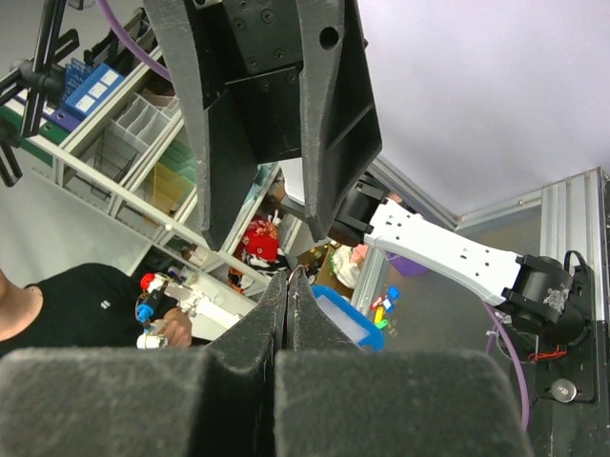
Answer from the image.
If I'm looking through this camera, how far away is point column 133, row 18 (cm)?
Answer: approx. 230.6 centimetres
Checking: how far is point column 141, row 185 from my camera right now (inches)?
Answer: approx. 78.5 inches
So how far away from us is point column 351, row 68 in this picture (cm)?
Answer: approx. 17.3 centimetres
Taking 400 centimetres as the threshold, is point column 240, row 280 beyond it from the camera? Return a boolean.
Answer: false
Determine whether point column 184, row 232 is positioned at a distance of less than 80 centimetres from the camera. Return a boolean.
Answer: false
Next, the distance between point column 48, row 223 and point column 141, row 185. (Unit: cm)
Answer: approx. 61.8 centimetres
